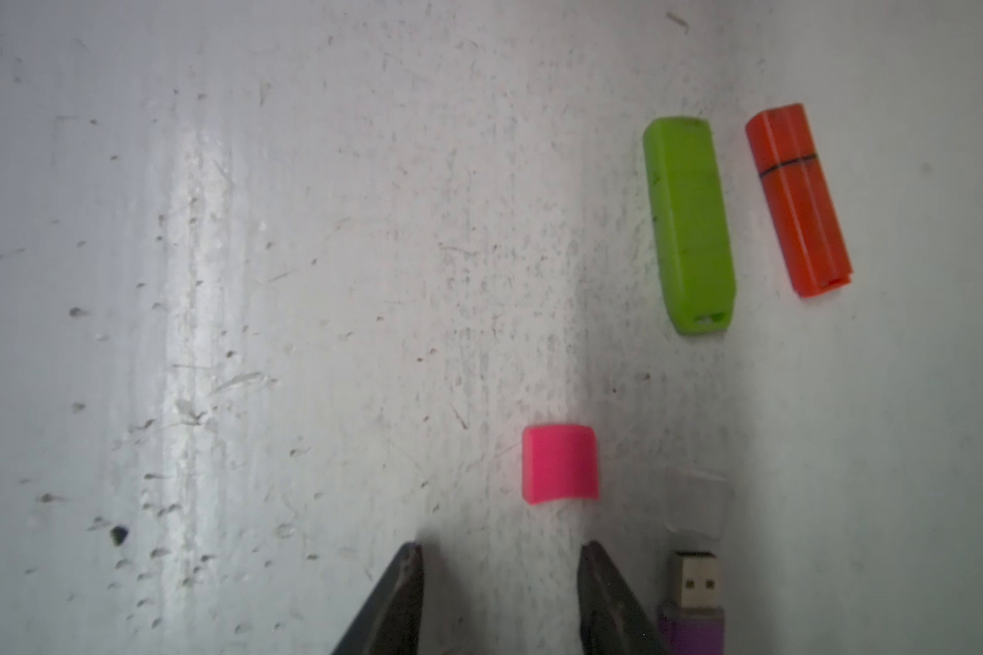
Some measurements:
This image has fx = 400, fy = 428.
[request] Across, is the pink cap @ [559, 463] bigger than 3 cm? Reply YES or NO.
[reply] NO.
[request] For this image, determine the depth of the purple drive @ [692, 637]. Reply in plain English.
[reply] The range from the camera to the purple drive @ [692, 637] is 10.5 cm.
